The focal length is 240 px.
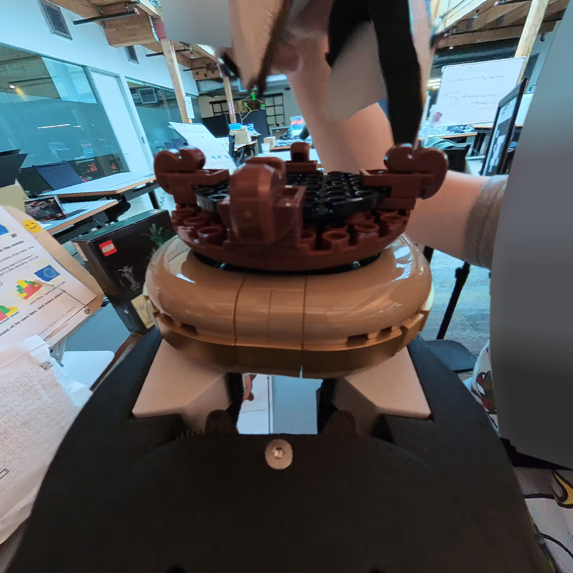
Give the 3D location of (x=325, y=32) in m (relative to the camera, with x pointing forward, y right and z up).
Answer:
(0.153, 0.025, 0.161)

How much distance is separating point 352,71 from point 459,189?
24.6 centimetres

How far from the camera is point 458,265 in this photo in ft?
6.736

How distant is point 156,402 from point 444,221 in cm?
36.6

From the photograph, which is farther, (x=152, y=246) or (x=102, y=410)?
(x=152, y=246)

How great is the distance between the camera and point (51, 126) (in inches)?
161.11

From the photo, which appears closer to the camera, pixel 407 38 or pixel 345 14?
pixel 407 38

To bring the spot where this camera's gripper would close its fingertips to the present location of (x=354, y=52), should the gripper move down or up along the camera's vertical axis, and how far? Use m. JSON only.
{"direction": "up", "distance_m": 0.110}

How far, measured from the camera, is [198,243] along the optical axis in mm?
69

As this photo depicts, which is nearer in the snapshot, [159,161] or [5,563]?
[5,563]

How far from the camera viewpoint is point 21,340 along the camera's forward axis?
0.380m

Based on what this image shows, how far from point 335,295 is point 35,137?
19.833 ft

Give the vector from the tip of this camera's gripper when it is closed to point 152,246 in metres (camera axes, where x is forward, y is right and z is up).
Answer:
(0.396, -0.306, 0.078)

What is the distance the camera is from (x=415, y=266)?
0.233 feet

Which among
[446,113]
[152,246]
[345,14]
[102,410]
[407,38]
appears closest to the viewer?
[102,410]

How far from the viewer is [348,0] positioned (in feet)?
0.397

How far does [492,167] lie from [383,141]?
74.2 centimetres

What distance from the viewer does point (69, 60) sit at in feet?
14.127

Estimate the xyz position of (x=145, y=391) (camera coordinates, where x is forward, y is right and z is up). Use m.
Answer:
(0.067, -0.039, -0.029)

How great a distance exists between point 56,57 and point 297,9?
669.8cm

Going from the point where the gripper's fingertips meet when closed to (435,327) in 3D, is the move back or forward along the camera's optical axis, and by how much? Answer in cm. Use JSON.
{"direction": "forward", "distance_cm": 134.2}

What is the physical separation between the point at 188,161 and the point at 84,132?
666.6 cm

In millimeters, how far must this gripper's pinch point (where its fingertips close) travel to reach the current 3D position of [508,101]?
934

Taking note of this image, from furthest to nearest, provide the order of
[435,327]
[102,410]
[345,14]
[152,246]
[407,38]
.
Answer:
[435,327], [152,246], [345,14], [407,38], [102,410]

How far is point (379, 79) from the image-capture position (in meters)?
0.123

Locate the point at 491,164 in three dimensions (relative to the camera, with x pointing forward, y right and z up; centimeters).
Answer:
(73.8, 62.9, 37.4)

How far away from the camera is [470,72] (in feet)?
9.097
